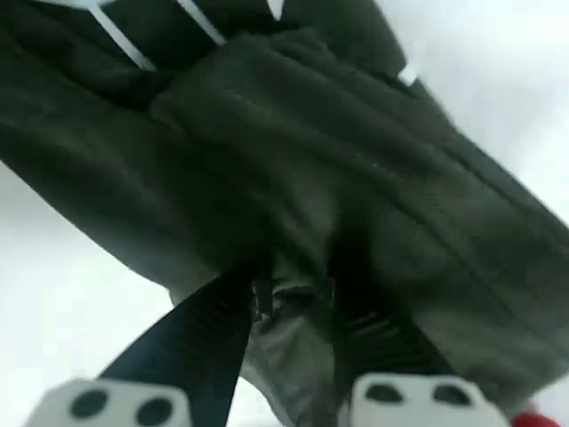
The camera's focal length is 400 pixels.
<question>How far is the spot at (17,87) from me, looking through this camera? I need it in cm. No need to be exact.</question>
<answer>11 cm.</answer>
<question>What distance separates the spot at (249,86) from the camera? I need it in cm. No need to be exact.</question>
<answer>11 cm.</answer>
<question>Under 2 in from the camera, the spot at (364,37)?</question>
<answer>No.</answer>
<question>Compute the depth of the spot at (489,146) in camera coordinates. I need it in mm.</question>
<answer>122 mm.</answer>
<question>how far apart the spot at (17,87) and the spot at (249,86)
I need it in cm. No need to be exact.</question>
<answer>7 cm.</answer>
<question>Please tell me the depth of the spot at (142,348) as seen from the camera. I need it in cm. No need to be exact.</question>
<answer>9 cm.</answer>
